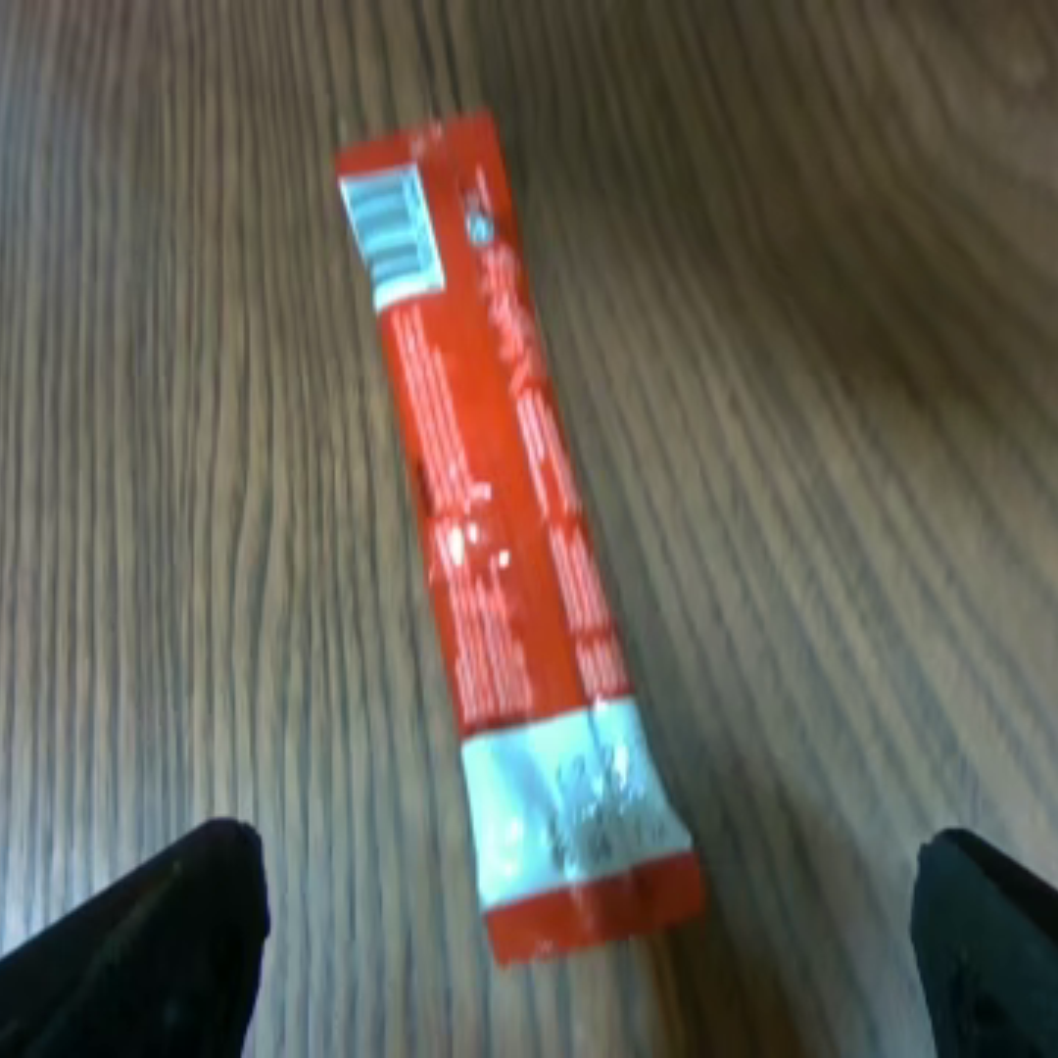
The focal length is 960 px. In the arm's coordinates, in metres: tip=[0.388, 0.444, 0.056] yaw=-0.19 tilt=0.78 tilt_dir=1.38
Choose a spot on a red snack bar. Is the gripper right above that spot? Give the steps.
Red snack bar: at (589, 880)
Where the gripper would land: (596, 874)
Gap right in the image ≈ -0.001 m
Gap up in the image ≈ -0.001 m
Image right, in the arm's axes = (cos(yaw), sin(yaw)) = (cos(-0.19), sin(-0.19)) = (0.982, -0.189)
Image up, in the arm's axes = (-sin(yaw), cos(yaw)) = (0.189, 0.982)
Move = gap right * image right + gap up * image up = -0.001 * (0.982, -0.189) + (-0.001) * (0.189, 0.982) = (-0.001, -0.001) m
New position = tip + move = (0.388, 0.444) + (-0.001, -0.001) = (0.387, 0.443) m
Length of the move = sqrt((-0.001)^2 + (-0.001)^2) = 0.001 m
Lined up (within 0.02 m)? 0.001 < 0.02, so yes
